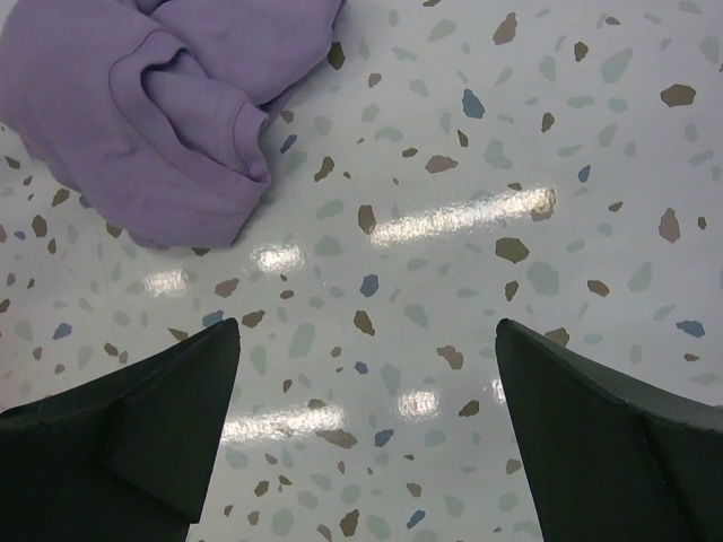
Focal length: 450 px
Operator: What distance is the point at 586,452 from the camera at? Give it in centimetres. Digits only.
Robot: 8.7
Operator: Which of these two is further from the camera: the point at 485,190, the point at 166,431?
Robot: point at 485,190
Operator: Compute the depth of the point at 128,325 in camera coordinates. Give it in centimetres. Digits only.
Robot: 34.3
Operator: What's the z-distance of the point at 263,278 from the camera? Give it in centimetres. Digits only.
Robot: 32.1
Operator: What depth would a depth sensor at the camera report for the point at 420,368? Give it in centimetres. Digits only.
Robot: 29.8
Operator: Please verify whether the lens is less than 70 cm from the point at 498,110.
Robot: Yes
Operator: How far would I have to move to get from the point at 263,278 to the point at 586,452 in a straight line? Give it in centimetres. Digits only.
Robot: 26.5
